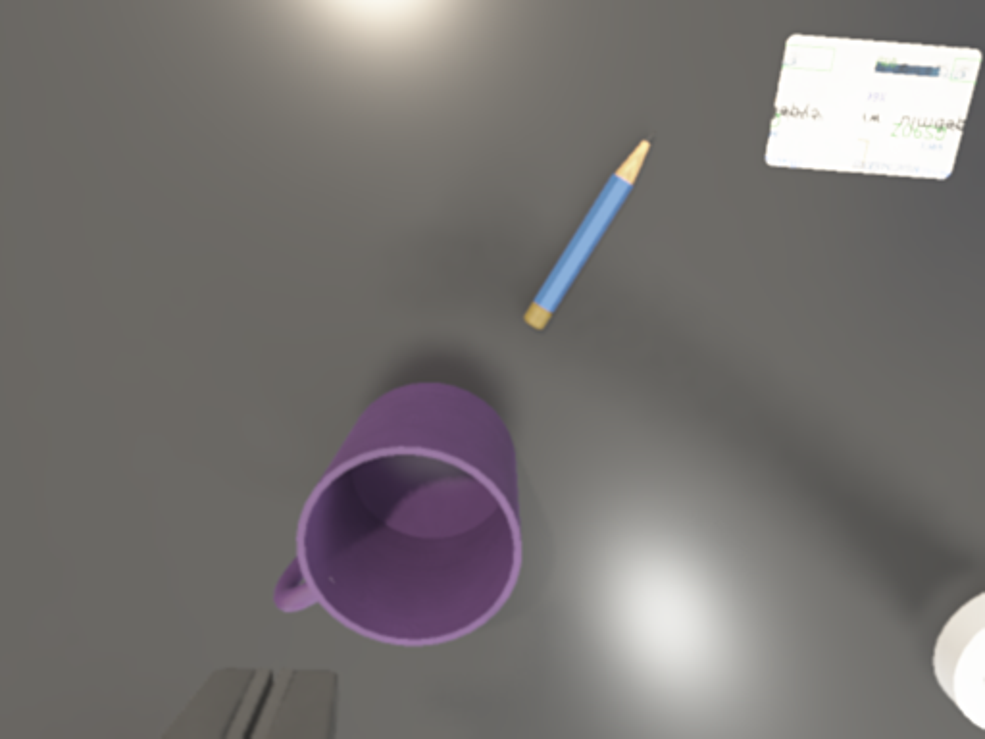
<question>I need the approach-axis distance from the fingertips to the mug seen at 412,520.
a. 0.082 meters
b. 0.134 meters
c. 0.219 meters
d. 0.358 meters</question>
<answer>c</answer>
